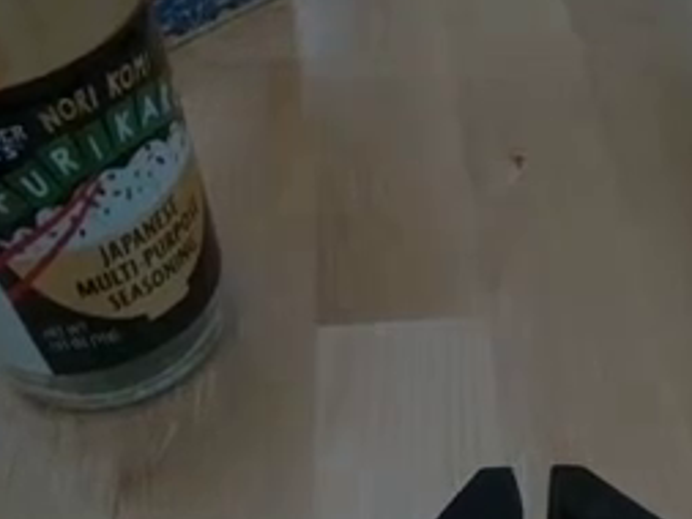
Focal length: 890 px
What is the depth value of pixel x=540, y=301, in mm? ~231 mm.
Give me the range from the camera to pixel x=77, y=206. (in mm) ~180 mm.
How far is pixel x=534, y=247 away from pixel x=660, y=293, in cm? ~3.7 cm.
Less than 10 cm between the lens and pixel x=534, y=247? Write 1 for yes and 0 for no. 0
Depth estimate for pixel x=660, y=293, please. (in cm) ~23.0 cm.
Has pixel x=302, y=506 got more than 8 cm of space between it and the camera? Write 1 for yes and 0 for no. 1
